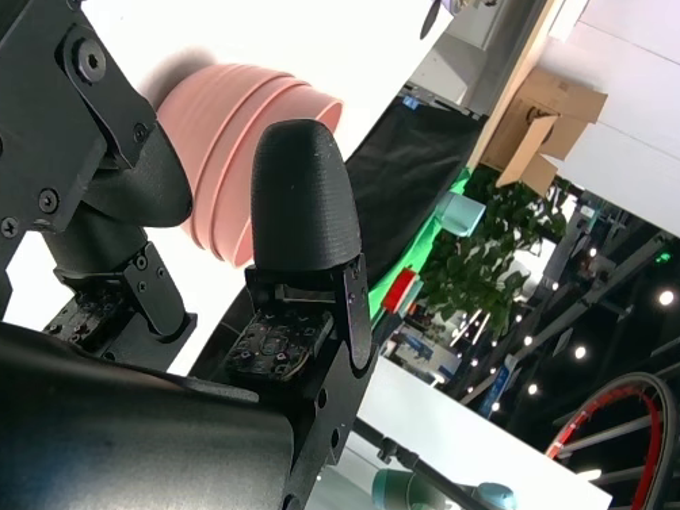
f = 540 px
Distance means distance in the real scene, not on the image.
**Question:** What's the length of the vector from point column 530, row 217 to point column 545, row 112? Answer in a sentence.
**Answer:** That's roughly 1.90 meters.

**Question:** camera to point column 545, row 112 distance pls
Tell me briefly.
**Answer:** Maybe 2.13 meters.

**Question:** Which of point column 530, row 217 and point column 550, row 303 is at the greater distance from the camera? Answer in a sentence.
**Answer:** Point column 550, row 303 is more distant.

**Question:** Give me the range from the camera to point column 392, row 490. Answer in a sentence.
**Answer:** Its depth is about 1.52 meters.

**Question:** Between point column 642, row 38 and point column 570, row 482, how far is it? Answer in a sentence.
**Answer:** It's about 1.64 meters.

